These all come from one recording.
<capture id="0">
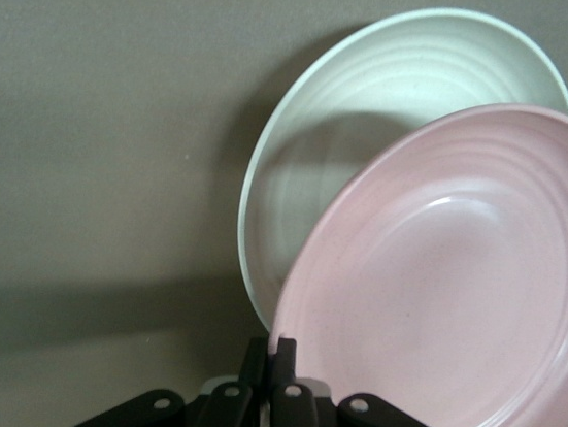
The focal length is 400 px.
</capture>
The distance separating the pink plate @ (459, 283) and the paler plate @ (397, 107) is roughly 8.8 cm.
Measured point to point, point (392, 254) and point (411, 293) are 2.2 cm apart.
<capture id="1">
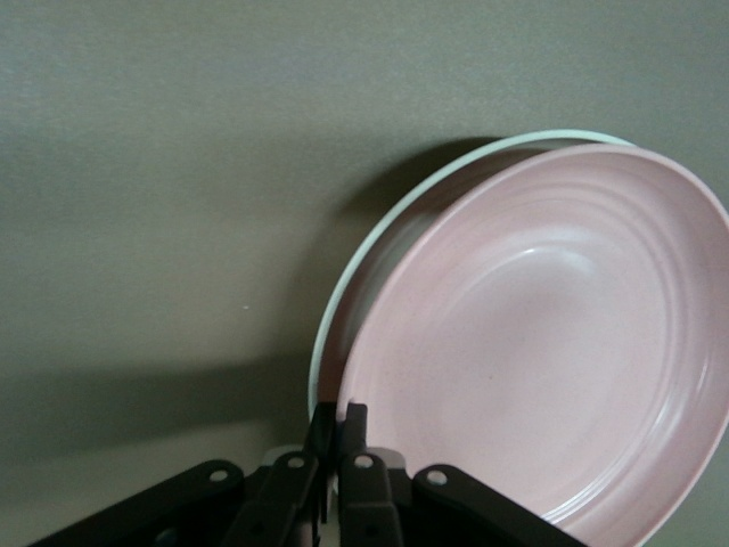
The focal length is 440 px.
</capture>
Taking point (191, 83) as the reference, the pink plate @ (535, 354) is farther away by 4.9 cm.
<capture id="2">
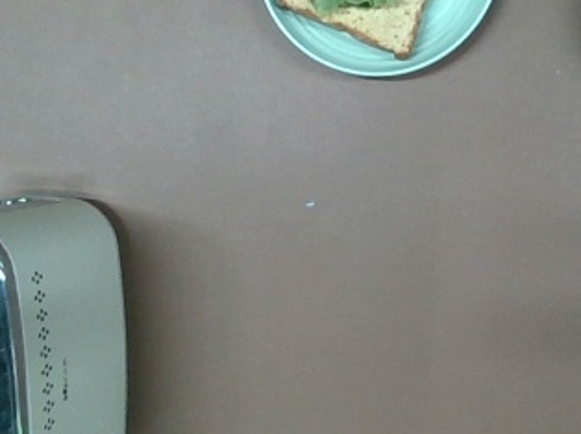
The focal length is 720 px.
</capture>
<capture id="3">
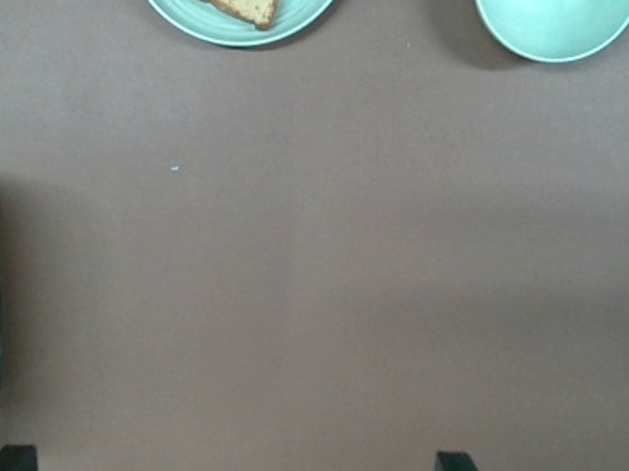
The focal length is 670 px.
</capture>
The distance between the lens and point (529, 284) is 63.1 cm.
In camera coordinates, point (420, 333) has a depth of 63.5 cm.
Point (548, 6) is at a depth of 58.1 cm.
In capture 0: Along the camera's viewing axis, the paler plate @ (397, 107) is 19.5 cm out.
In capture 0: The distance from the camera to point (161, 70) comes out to 17.5 cm.
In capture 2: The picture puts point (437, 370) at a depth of 61.1 cm.
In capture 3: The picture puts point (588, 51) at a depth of 56.8 cm.
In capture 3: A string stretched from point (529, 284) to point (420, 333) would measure 11.0 cm.
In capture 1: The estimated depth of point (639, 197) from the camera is 17.5 cm.
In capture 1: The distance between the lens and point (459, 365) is 18.3 cm.
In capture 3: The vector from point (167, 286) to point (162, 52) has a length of 21.3 cm.
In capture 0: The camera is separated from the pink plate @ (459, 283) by 17.3 cm.
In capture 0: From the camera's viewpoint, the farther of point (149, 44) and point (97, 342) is point (97, 342).
